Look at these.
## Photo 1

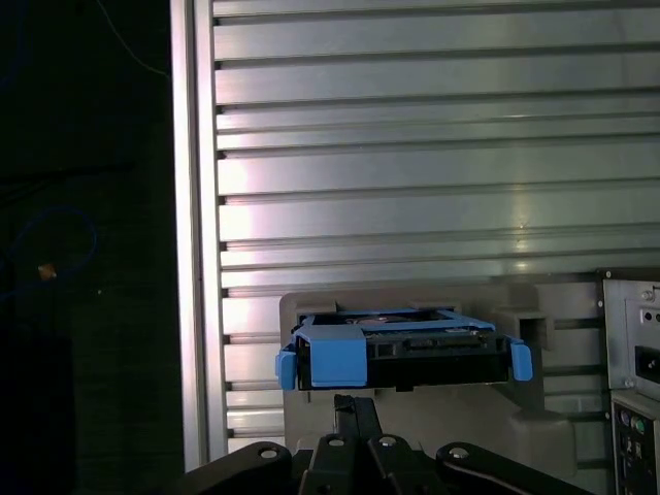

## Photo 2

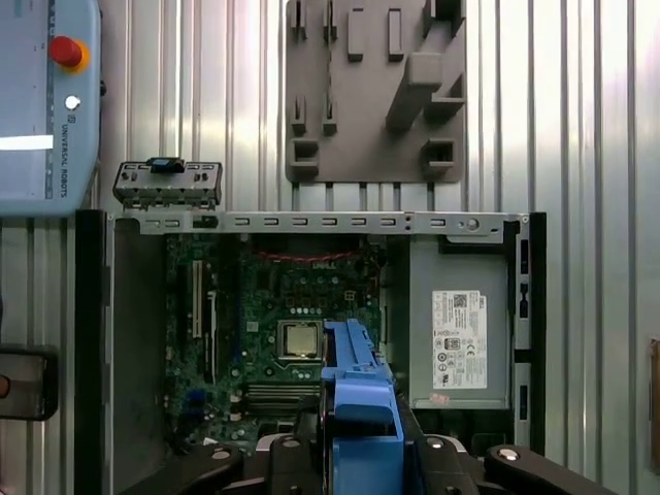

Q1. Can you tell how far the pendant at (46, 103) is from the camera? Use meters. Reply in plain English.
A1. About 0.445 metres.

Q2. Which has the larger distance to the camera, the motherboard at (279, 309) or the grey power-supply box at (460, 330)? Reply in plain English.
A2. It's the motherboard.

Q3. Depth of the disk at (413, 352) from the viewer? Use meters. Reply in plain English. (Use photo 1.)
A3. 0.193 metres from the camera.

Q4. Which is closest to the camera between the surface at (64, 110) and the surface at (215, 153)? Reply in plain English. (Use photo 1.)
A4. The surface at (215, 153), I think.

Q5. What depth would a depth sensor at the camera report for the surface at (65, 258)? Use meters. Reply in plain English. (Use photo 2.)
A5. Looks like 0.481 metres.

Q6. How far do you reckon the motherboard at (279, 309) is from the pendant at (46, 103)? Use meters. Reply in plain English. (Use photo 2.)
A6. About 0.344 metres apart.

